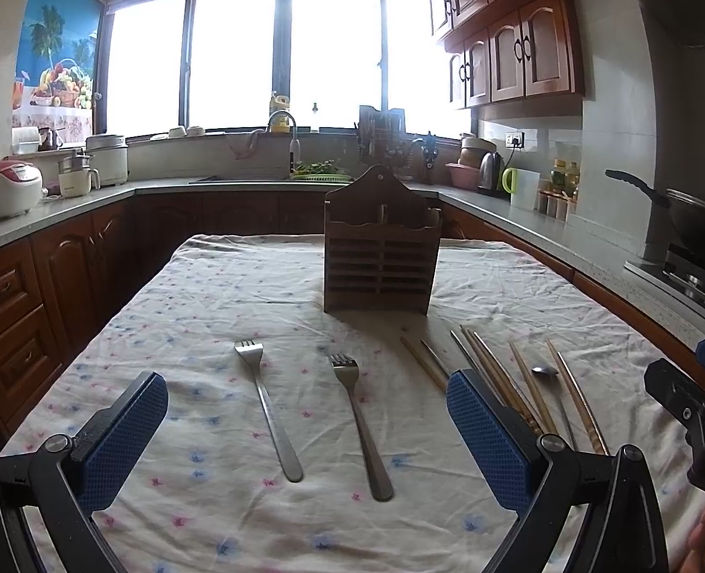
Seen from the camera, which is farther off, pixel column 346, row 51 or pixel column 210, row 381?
pixel column 346, row 51
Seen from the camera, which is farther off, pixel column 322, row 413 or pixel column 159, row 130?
pixel column 159, row 130
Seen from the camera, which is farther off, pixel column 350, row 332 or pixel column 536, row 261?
pixel column 536, row 261
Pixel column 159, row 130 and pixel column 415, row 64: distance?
around 71.9 inches
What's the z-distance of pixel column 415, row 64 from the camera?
around 75.5 inches
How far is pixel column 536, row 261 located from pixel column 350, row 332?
around 21.7 inches
